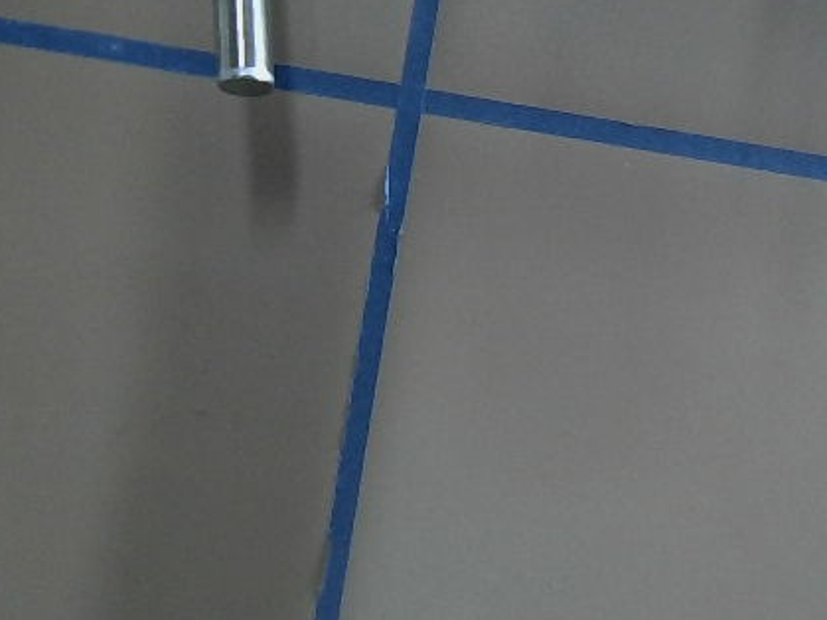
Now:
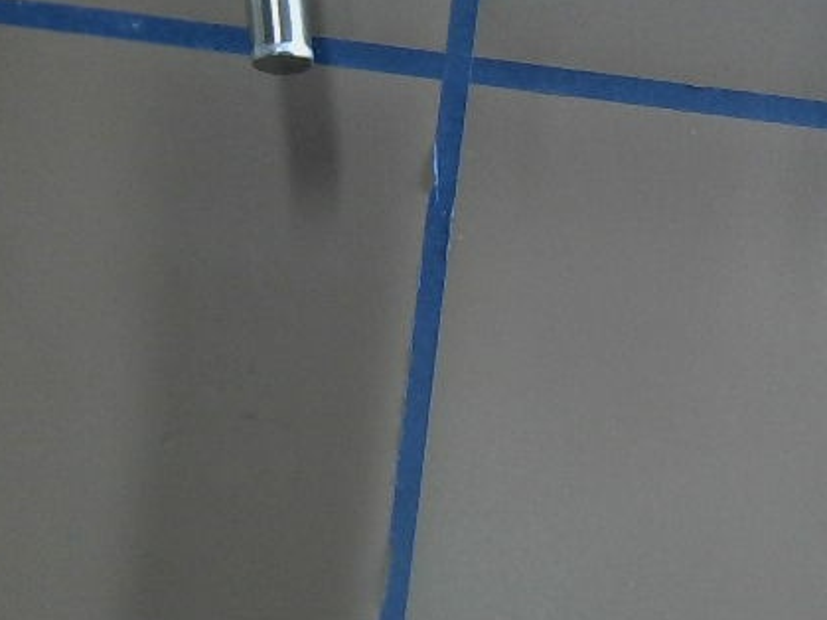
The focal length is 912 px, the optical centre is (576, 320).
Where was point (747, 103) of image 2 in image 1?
[676, 141]
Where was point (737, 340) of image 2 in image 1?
[661, 358]
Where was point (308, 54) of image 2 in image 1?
[269, 79]
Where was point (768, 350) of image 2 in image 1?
[690, 368]
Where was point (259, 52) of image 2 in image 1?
[224, 75]
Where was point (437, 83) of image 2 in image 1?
[391, 112]
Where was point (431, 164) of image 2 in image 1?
[383, 185]
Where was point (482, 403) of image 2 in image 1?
[421, 409]
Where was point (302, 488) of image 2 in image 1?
[248, 483]
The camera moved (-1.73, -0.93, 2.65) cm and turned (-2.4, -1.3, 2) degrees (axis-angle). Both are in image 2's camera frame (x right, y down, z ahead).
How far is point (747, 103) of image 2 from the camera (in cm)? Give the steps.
Same point in image 1: (676, 141)
Lens distortion: small
With the camera's turn undone = (676, 141) rotated by (2.4, 1.3, -2) degrees = (691, 97)
Shift in x = 691 - 747 = -56 px
Pixels from centre = 691 - 576 = 115 px
Depth = (focal length * move right - pixels from centre * move ahead) / shift = (912 * (-1.73) - 115 * 2.65) / (-56) = (-1577.76 - 304.75) / (-56) = -1882.51 / (-56) = 33.6 cm
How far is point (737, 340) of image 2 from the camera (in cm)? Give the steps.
Same point in image 1: (661, 358)
Lens distortion: small
With the camera's turn undone = (661, 358) rotated by (2.4, 1.3, -2) degrees = (682, 316)
Shift in x = 682 - 737 = -55 px
Pixels from centre = 682 - 576 = 106 px
Depth = (focal length * move right - pixels from centre * move ahead) / shift = (912 * (-1.73) - 106 * 2.65) / (-55) = (-1577.76 - 280.9) / (-55) = -1858.66 / (-55) = 33.8 cm
